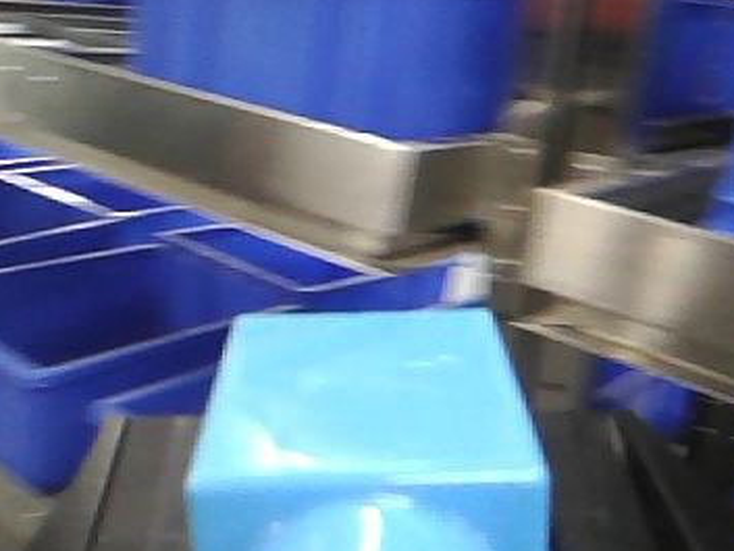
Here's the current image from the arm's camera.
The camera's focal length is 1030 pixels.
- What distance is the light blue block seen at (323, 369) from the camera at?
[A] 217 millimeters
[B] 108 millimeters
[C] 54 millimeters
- B
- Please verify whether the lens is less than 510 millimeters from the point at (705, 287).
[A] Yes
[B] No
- B
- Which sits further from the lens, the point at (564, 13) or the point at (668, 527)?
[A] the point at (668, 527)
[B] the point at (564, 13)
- B
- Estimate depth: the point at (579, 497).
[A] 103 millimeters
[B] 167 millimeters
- A
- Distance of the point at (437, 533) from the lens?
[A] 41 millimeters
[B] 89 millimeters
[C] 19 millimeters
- B
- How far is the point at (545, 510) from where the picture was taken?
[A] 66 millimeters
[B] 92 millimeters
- B
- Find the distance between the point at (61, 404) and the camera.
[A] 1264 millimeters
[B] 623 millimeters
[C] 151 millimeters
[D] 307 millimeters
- A
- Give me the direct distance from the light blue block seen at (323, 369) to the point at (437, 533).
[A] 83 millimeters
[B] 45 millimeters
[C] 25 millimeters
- C
